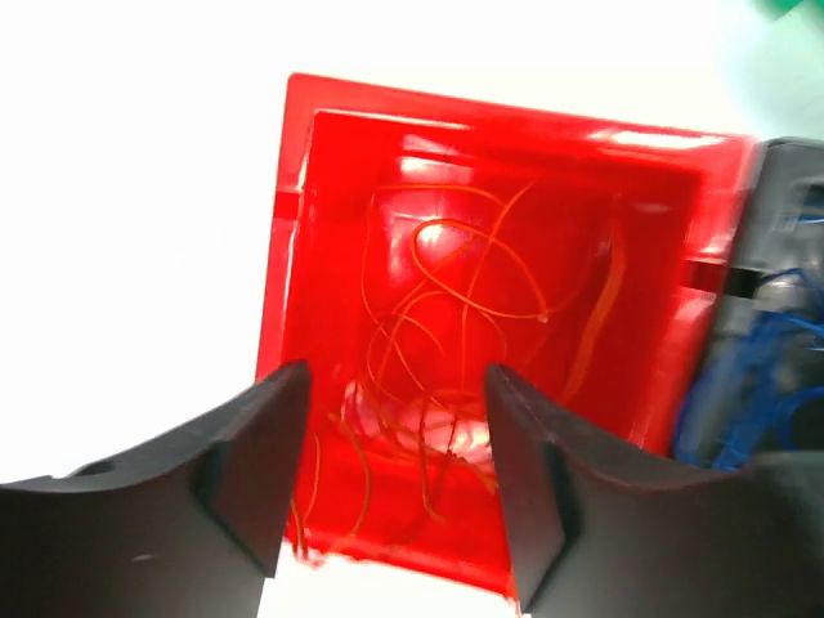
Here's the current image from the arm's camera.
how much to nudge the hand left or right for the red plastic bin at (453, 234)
It comes to 0.9 inches to the right.
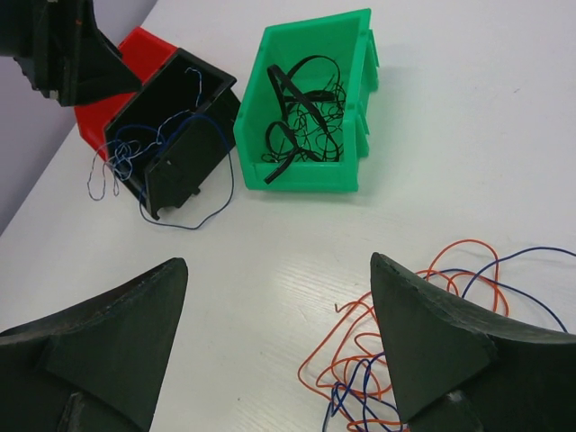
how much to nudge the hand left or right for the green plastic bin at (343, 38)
It comes to 2.5 inches to the right.
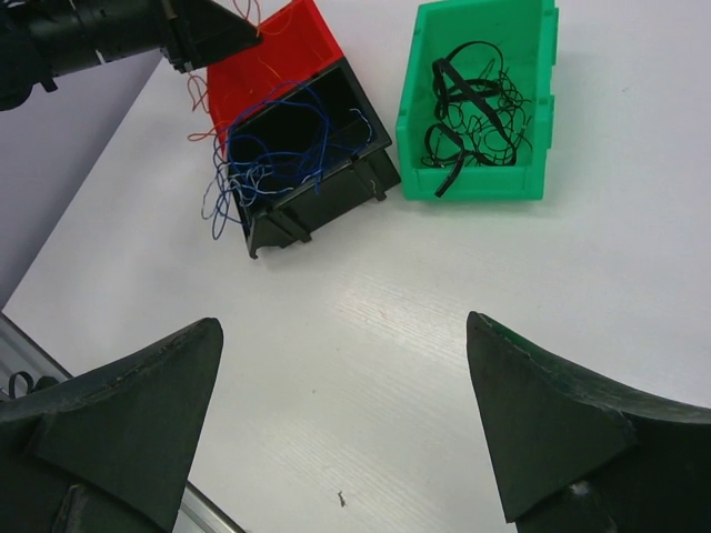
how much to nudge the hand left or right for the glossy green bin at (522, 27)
It comes to 6.2 inches to the right.
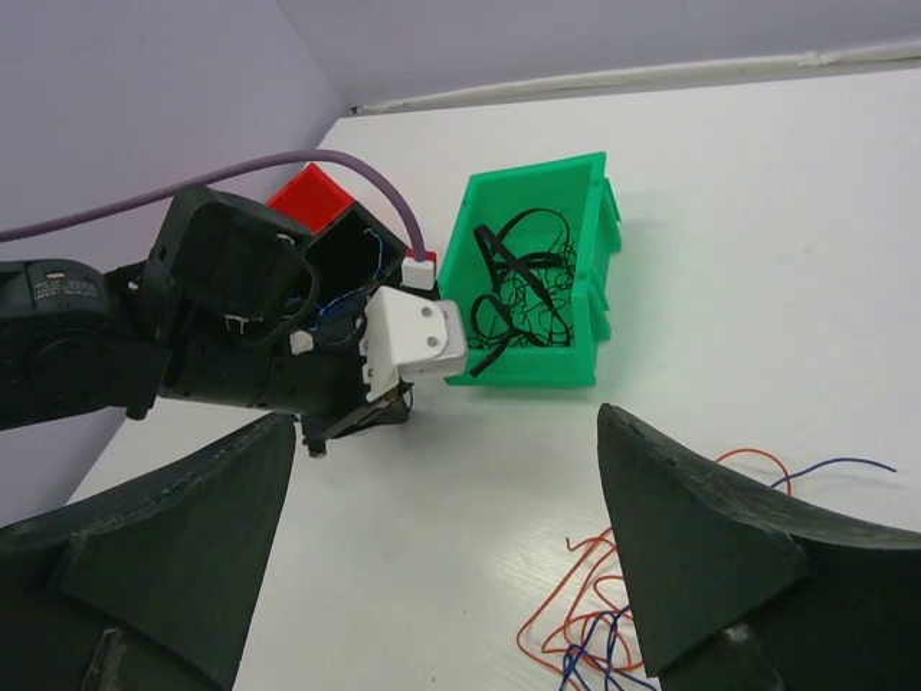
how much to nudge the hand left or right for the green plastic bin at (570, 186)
It comes to 3.7 inches to the right.
